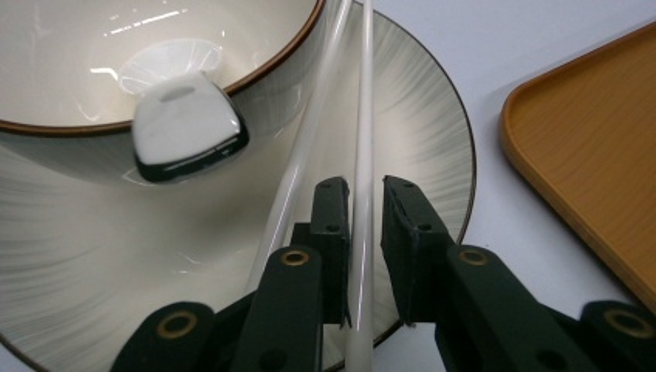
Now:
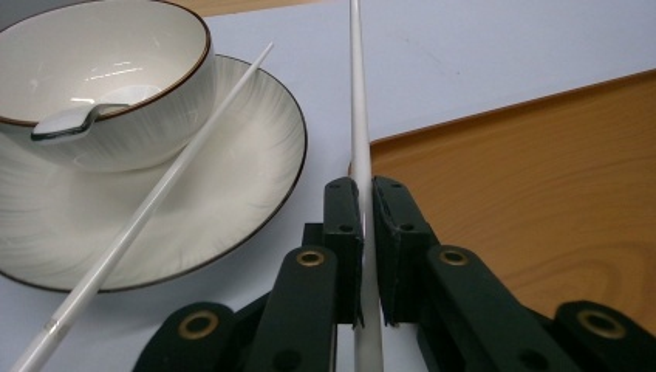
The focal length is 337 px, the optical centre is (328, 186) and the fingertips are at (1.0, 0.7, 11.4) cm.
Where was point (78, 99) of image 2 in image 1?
[97, 70]
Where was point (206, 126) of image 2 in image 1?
[315, 98]
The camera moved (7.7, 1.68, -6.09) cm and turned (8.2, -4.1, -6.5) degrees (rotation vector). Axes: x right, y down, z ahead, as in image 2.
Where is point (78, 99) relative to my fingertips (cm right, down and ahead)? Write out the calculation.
Match in image 1: (97, 70)
Lens distortion: small
Without the rotation = (97, 70) rotated by (-8.2, 4.1, 6.5) degrees = (150, 104)
Shift in x = 150 - 78 = 72 px
Pixels from centre = 150 - 328 = -178 px
Depth = (focal length × move right - pixels from centre × move ahead) / shift = (337 × 7.7 - (-178) × (-6.09)) / 72 = (2594.9 - 1084.02) / 72 = 1510.88 / 72 = 21.0 cm
Right of the camera ≈ -15.8 cm
Down from the camera ≈ -5.4 cm
From the fingertips = (right, down, depth) - fingertips = (-15.8, -5.4, 21.0) - (1.0, 0.7, 11.4) = (-16.8, -6.1, 9.6) cm
Would closing now pinch that exact spot? no
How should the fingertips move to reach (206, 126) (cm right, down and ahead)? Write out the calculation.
Match in image 1: (315, 98)
Lens distortion: small
Without the rotation = (315, 98) rotated by (-8.2, 4.1, 6.5) degrees = (346, 148)
Shift in x = 346 - 206 = 140 px
Pixels from centre = 346 - 328 = 18 px
Depth = (focal length × move right - pixels from centre × move ahead) / shift = (337 × 7.7 - 18 × (-6.09)) / 140 = (2594.9 - (-109.62)) / 140 = 2704.52 / 140 = 19.3 cm
Right of the camera = (x - centre x) × depth / focal length = (206 - 328) × 19.3 / 337 = -7.0 cm
Down from the camera = (y - centre y) × depth / focal length = (126 - 186) × 19.3 / 337 = -3.4 cm
From the fingertips = (right, down, depth) - fingertips = (-7.0, -3.4, 19.3) - (1.0, 0.7, 11.4) = (-8.0, -4.1, 7.9) cm
Would closing now pinch that exact spot? no
